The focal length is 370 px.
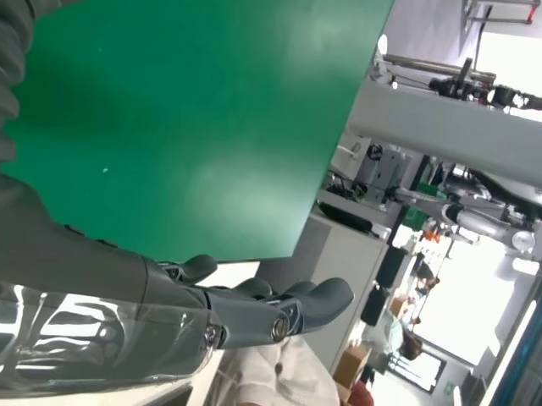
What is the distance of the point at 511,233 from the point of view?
55.61 inches

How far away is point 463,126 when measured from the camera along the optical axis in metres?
1.21

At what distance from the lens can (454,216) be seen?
1.47 metres

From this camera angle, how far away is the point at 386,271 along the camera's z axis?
189.6 centimetres

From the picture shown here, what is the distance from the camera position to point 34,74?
9.78 inches

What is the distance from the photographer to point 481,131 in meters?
1.19
